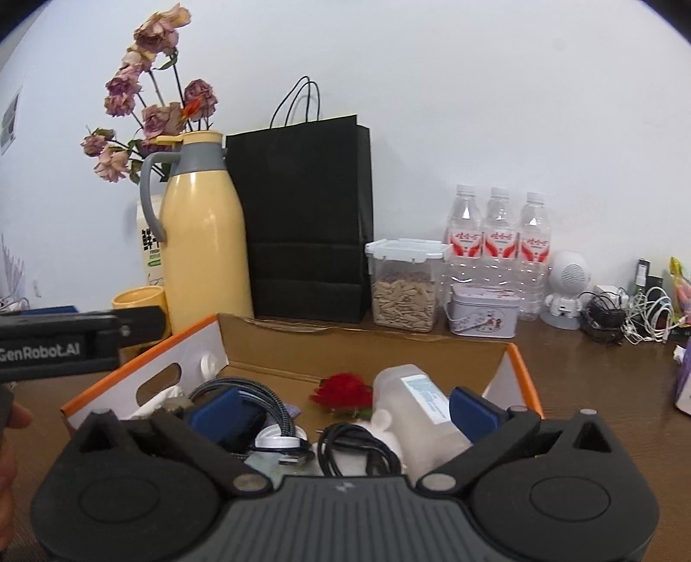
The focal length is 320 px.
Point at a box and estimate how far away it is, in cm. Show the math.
Position in the image: (406, 272)
Endpoints: (370, 281), (439, 287)
Size in pixels = √((439 - 370)² + (287 - 281)²) = 69 px
True size ≈ 10.3 cm
Distance = focal length · true size / size in pixels = 320 · 10.3 / 69 = 47.8 cm
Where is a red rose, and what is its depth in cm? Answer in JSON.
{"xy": [344, 391], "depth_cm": 26.9}
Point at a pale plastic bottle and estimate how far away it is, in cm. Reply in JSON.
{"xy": [536, 231], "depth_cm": 45.9}
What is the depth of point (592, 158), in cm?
41.4
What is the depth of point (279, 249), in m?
0.52
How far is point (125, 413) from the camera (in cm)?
22.5
